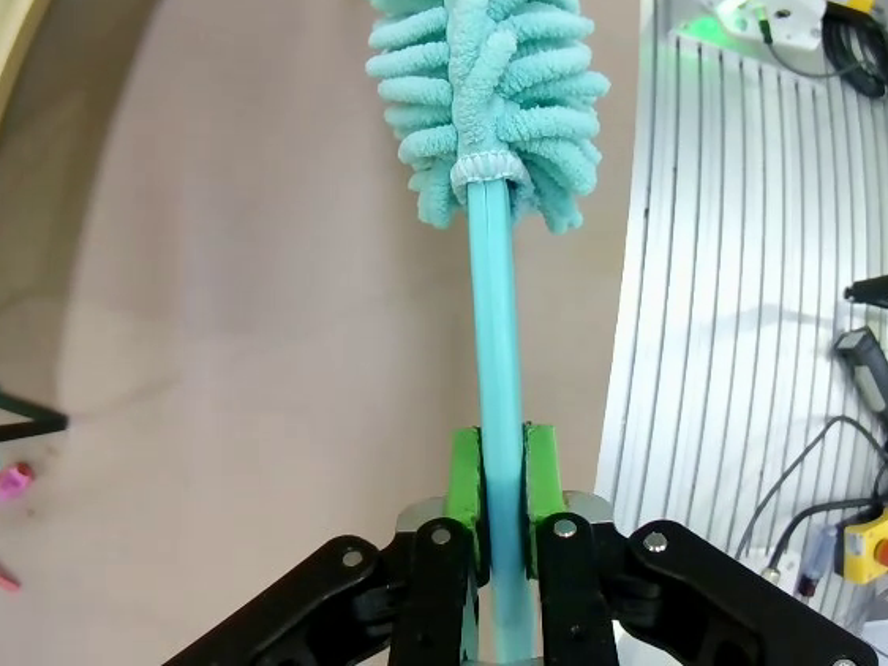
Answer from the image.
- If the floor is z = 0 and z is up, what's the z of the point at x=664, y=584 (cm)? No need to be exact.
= 30
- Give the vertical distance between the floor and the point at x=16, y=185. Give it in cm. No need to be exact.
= 0
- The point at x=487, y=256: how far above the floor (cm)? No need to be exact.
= 27
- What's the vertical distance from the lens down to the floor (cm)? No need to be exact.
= 39
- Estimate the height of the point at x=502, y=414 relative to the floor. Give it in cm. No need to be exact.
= 27
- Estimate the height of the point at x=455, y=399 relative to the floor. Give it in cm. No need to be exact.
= 0
